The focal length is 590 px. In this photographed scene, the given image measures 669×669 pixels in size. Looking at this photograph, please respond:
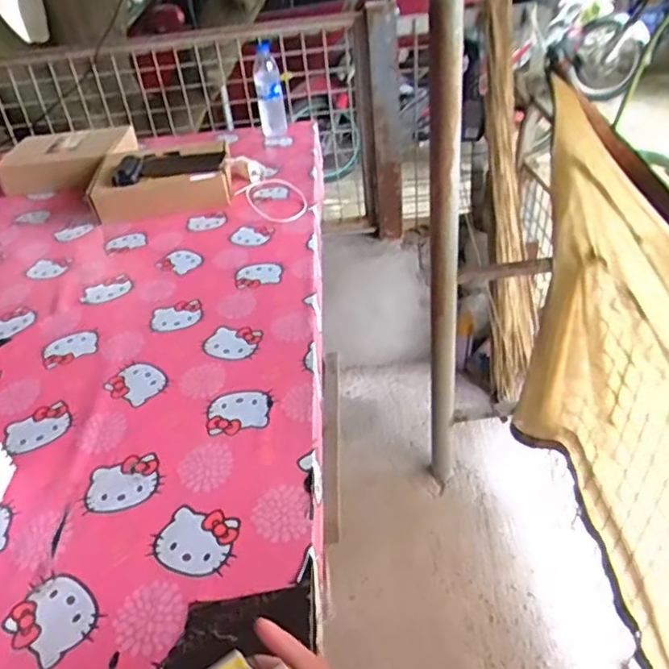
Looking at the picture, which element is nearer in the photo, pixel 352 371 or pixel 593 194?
pixel 593 194

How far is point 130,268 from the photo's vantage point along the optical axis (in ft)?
3.517

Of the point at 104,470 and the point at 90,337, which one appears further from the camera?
the point at 90,337

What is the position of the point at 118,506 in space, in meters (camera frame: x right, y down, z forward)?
(-0.234, 0.187, 0.645)

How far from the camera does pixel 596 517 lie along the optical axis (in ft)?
4.788

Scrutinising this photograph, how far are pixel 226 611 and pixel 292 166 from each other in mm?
1058

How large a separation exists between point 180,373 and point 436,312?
0.780 meters

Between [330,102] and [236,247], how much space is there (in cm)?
83.4

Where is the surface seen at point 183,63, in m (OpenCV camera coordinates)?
(-0.413, -0.740, 1.623)

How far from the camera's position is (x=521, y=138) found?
1.770 meters

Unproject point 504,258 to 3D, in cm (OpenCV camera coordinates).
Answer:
(52.2, -23.3, 182.2)

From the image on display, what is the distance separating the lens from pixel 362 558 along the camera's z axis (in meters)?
1.527

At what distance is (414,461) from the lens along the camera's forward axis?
1800 mm

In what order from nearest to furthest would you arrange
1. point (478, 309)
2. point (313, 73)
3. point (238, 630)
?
point (238, 630), point (313, 73), point (478, 309)

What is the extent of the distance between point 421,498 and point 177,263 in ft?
3.343

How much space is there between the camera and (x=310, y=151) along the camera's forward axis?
1.467 metres

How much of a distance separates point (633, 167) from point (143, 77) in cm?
131.4

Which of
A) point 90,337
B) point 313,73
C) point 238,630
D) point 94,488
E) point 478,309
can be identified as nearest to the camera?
point 238,630

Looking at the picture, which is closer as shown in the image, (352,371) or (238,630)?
(238,630)

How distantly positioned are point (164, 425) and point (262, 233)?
0.498 m

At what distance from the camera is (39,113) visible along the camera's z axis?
1.694 meters

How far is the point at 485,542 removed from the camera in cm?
161.9

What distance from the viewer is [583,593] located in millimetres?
1533
